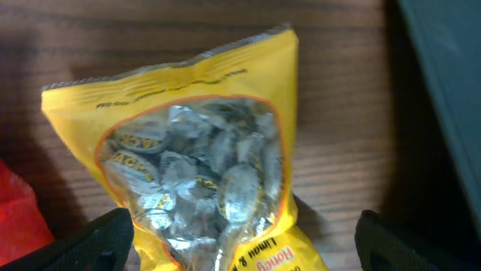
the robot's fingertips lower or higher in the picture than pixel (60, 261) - higher
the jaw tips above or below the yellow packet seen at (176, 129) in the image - below
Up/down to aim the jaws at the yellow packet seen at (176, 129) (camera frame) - up
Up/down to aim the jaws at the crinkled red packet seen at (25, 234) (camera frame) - down
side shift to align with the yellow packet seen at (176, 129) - 26 mm to the left
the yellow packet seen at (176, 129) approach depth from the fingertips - 20 mm
